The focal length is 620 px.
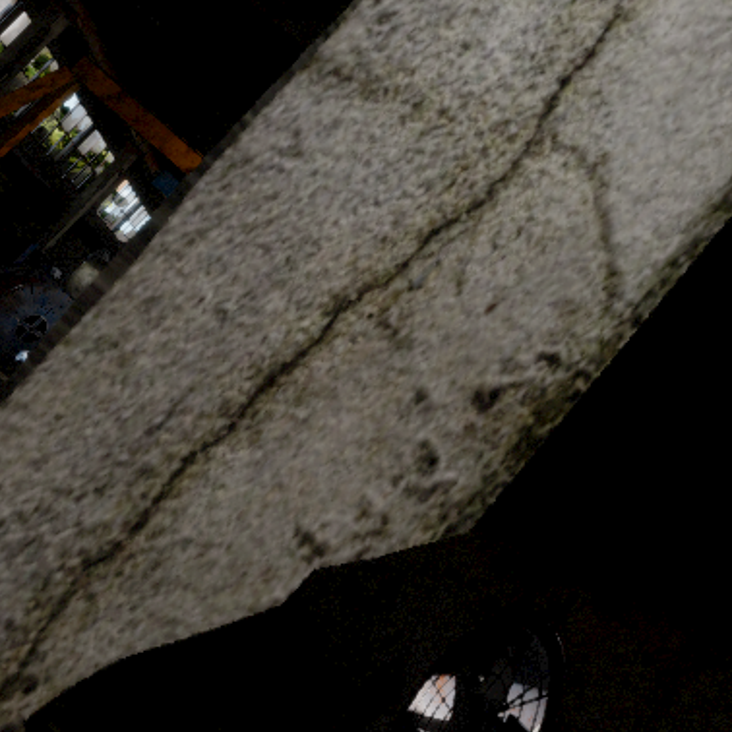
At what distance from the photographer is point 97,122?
26941 millimetres

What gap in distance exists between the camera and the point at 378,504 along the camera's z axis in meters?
0.63

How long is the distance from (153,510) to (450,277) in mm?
383

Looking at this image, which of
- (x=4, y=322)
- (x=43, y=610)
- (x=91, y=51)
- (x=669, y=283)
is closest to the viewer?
(x=43, y=610)

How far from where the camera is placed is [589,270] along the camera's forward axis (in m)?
0.68

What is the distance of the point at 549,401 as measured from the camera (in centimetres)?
66

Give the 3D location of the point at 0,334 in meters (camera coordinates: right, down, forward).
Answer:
(-7.15, -0.63, 11.37)

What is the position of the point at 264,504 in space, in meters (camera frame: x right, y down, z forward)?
(-0.10, 0.14, 0.61)

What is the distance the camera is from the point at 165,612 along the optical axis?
0.59m

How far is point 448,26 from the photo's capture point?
2.25 feet

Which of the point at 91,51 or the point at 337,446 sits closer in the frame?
the point at 337,446

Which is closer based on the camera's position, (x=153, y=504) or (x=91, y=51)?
(x=153, y=504)

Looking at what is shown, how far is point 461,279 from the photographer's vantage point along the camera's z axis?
0.66 meters

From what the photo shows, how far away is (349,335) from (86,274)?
16.4m

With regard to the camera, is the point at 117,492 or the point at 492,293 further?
the point at 492,293

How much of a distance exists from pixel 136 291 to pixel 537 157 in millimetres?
446

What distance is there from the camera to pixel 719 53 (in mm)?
728

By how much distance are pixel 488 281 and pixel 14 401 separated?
499 mm

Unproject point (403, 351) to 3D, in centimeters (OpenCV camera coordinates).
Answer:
(4, -2, 65)

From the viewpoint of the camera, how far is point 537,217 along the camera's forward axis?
26.8 inches

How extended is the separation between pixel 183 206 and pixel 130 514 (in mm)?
318

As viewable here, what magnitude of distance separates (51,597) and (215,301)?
33cm

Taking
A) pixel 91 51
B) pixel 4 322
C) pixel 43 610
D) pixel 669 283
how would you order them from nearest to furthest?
1. pixel 43 610
2. pixel 669 283
3. pixel 4 322
4. pixel 91 51
